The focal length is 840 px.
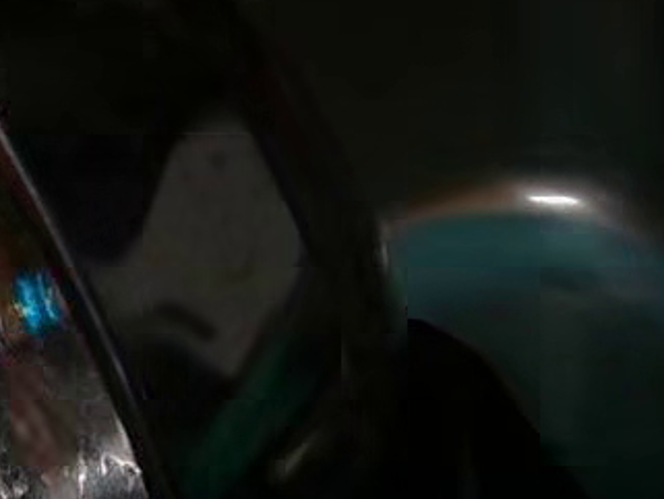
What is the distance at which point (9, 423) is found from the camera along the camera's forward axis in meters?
0.145

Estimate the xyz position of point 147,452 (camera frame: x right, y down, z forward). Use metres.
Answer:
(-0.012, 0.014, 0.056)

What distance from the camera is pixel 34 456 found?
144 mm

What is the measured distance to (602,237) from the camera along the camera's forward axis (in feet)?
1.413

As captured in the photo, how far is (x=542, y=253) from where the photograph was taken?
0.440 m

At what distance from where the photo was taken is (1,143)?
5.1cm

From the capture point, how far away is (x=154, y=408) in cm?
5.6

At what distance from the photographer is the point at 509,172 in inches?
17.59

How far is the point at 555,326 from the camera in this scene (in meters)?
0.422

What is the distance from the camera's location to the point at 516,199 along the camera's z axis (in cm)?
45.0
